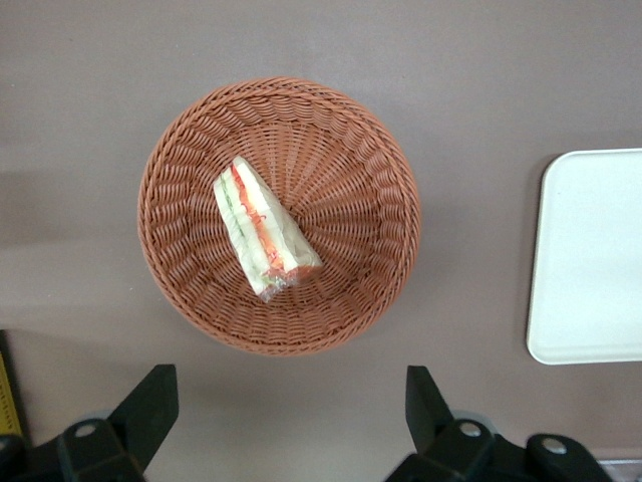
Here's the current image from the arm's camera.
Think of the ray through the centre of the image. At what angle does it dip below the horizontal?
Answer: roughly 76 degrees
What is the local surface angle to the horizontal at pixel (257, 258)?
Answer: roughly 46 degrees
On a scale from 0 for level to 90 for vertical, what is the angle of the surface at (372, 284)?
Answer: roughly 63 degrees
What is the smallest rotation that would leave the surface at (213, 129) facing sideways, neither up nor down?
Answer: roughly 27 degrees
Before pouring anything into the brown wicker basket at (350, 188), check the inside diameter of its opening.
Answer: roughly 27.2 cm
